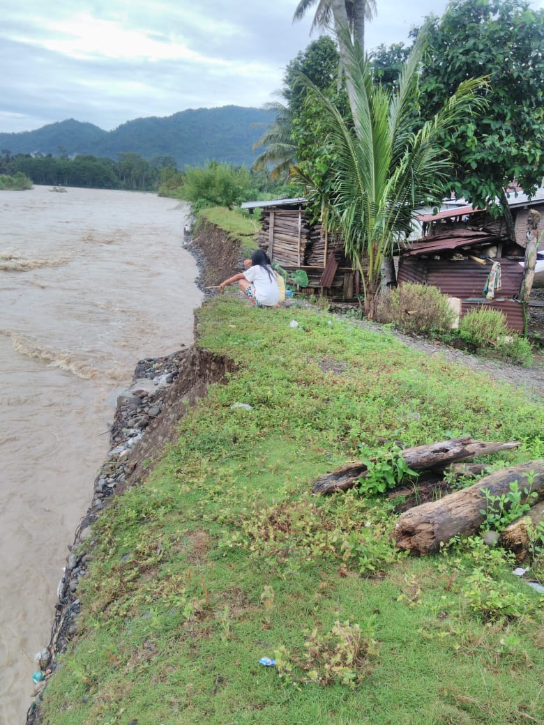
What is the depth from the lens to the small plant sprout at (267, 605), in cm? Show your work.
Opposite edges: (268, 585), (264, 629)
Physical span across the line of sight ≈ 23.1 cm
Span in pixels = √((268 − 264)² + (629 − 585)²) = 44 px
Focal length ≈ 470 px
Depth = focal length × physical span / span in pixels = 470 × 23.1 / 44 = 246.8 cm
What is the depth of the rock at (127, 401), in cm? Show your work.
Opposite edges: (117, 400), (141, 402)
Physical span across the line of sight ≈ 36.8 cm
Span in pixels = √((141 − 117)² + (402 − 400)²) = 24 px
Depth = focal length × physical span / span in pixels = 470 × 36.8 / 24 = 720.7 cm
